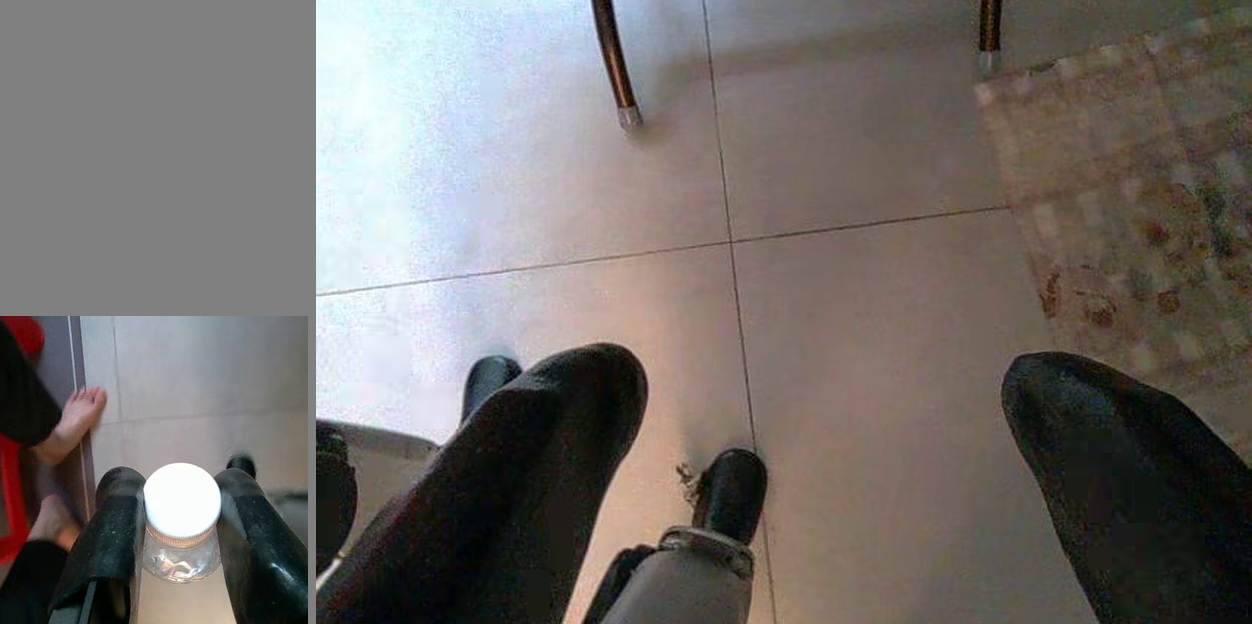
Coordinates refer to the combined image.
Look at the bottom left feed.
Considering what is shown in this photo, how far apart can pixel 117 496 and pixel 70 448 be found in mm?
609

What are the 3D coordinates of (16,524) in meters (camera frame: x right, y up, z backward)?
(-0.352, -0.140, -0.667)

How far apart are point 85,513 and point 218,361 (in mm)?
511

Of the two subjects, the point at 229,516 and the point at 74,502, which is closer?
the point at 229,516

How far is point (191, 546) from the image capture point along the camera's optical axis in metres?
0.09

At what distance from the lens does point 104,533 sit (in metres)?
0.06

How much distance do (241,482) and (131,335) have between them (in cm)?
64.7

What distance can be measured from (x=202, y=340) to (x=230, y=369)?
0.321 feet

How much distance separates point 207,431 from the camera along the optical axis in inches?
24.07

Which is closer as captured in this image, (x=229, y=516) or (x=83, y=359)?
(x=229, y=516)

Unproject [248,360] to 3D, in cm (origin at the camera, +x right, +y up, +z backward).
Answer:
(21.5, 25.1, -58.1)

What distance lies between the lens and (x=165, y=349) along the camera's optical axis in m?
0.62

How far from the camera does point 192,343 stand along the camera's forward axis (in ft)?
1.98

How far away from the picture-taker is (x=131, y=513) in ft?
0.23

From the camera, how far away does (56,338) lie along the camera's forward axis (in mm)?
664

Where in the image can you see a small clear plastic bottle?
[181, 537]

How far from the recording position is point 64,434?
0.61 metres

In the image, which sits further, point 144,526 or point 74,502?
point 74,502

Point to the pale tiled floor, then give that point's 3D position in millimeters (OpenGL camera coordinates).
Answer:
(223, 387), at (163, 193, -596)
